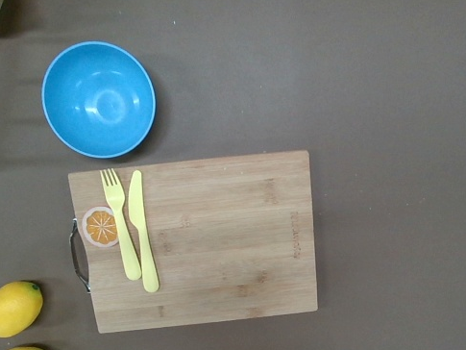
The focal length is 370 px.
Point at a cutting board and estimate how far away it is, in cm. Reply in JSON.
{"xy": [230, 219], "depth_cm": 52.4}
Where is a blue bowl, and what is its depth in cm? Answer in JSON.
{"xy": [97, 92], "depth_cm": 47.9}
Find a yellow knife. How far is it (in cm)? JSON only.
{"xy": [135, 188], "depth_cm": 50.6}
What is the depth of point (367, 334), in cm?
58.5
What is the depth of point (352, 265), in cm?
56.1
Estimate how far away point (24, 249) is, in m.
0.531
